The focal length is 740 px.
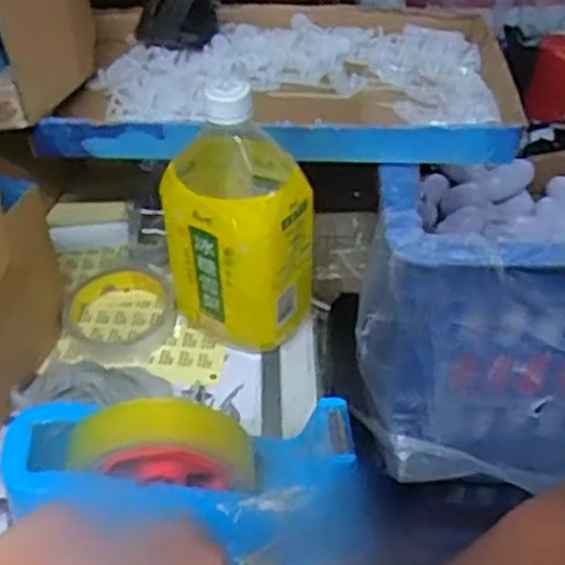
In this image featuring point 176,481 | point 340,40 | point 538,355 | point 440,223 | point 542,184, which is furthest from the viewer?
point 542,184

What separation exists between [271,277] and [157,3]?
0.300m

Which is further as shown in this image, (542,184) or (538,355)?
(542,184)

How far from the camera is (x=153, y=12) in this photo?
0.664 meters

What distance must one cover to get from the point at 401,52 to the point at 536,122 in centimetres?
49.0

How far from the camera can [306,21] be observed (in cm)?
68.6

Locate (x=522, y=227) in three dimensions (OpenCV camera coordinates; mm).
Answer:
(266, -61, 860)

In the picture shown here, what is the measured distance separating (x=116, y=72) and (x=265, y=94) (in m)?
0.127

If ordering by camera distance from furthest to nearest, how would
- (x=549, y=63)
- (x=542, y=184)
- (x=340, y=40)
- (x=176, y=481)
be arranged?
(x=549, y=63) > (x=542, y=184) > (x=340, y=40) > (x=176, y=481)

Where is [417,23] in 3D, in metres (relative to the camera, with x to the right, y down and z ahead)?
(0.121, -0.235, 0.700)

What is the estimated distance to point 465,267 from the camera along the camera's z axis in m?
0.505

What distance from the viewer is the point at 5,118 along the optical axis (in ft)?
1.760

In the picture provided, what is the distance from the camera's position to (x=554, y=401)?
620 millimetres

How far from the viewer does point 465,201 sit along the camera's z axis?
2.879 ft

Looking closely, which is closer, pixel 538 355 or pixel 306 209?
pixel 306 209

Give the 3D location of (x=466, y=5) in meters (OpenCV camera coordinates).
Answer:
(0.285, -0.431, 1.213)

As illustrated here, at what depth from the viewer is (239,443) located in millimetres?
386

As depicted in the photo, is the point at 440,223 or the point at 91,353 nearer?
the point at 91,353

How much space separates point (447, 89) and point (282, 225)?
0.234 m

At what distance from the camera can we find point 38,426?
1.295 feet

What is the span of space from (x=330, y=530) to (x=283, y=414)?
0.465ft

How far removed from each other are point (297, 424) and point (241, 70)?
1.022 feet

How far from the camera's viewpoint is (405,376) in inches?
23.14
